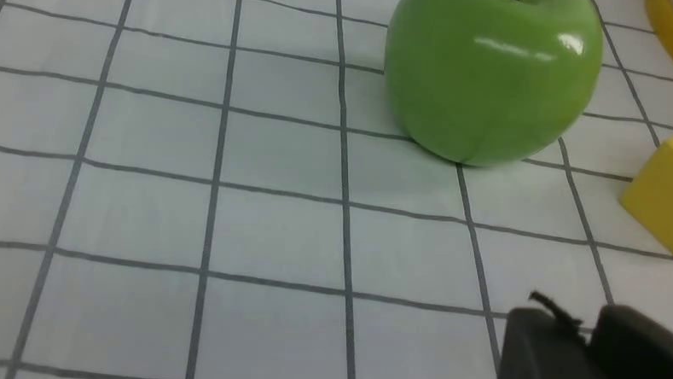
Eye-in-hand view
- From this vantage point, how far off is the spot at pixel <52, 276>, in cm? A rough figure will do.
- 23 cm
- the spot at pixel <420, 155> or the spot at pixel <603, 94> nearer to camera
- The spot at pixel <420, 155>
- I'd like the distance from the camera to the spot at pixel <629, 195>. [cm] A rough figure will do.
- 32 cm
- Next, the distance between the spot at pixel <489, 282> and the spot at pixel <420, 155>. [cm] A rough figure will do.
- 6 cm
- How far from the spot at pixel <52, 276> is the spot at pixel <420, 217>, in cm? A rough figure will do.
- 13 cm
